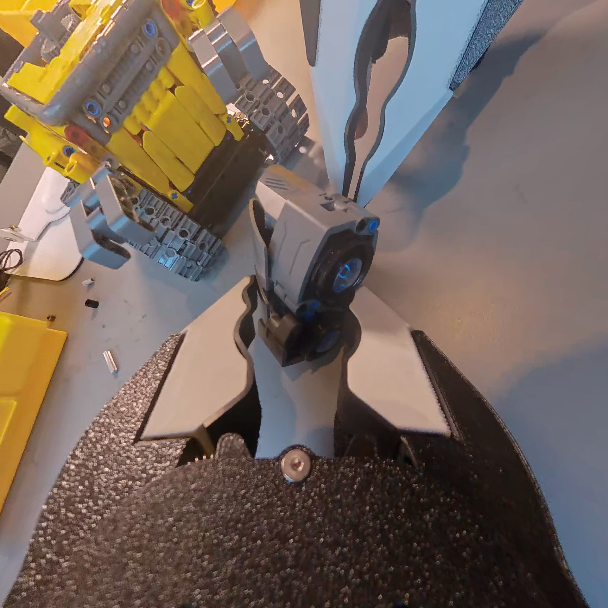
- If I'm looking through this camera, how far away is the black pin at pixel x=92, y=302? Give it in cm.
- 24.4 cm.
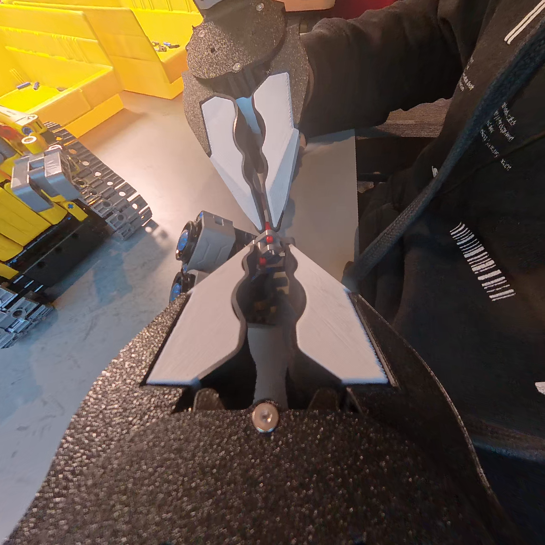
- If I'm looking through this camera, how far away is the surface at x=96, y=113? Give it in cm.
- 33.6 cm.
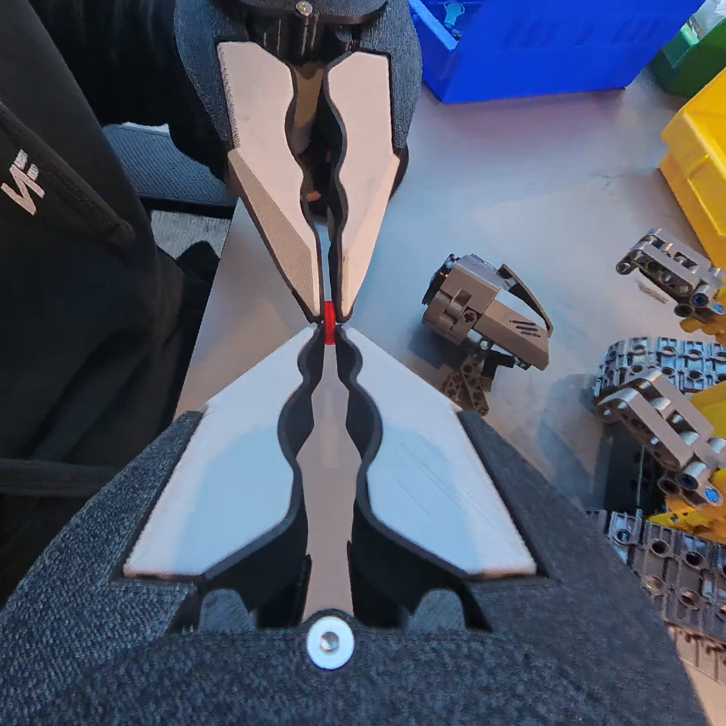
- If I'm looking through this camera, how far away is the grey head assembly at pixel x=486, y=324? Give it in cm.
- 20.9 cm.
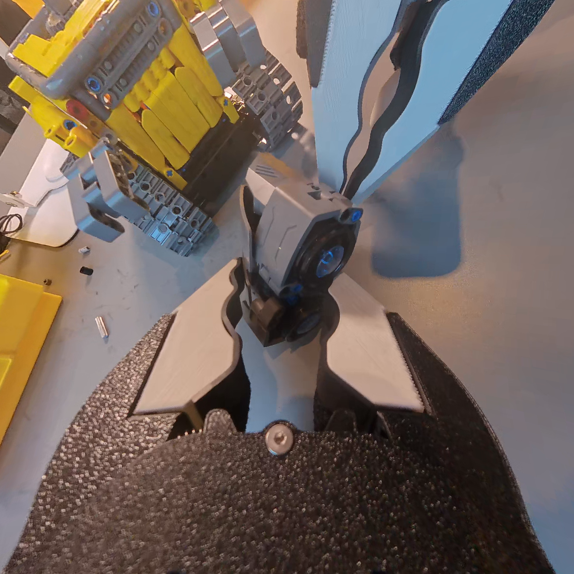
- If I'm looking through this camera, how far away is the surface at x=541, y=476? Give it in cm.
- 10.6 cm.
